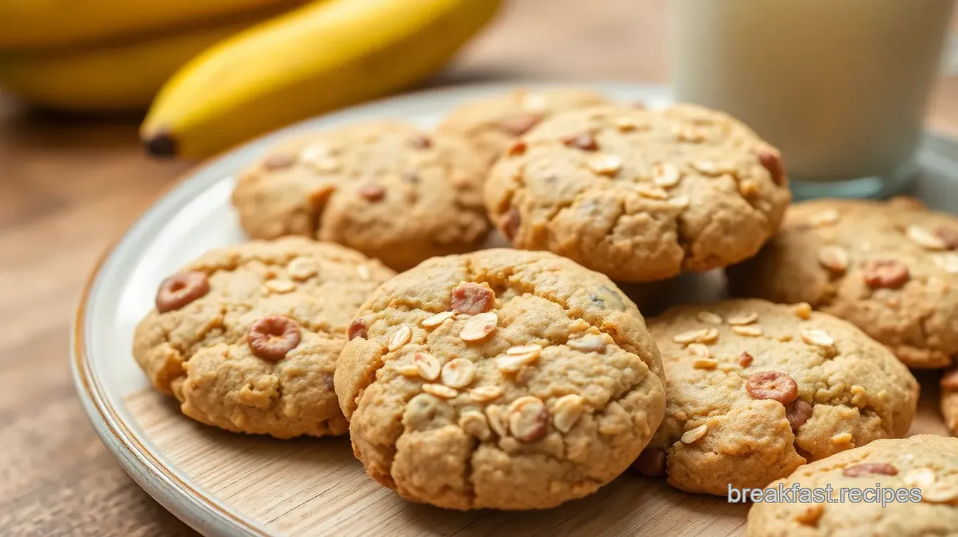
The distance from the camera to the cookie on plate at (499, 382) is 29 cm.
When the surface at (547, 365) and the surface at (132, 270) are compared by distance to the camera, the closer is the surface at (547, 365).
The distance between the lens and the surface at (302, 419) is 31 cm.
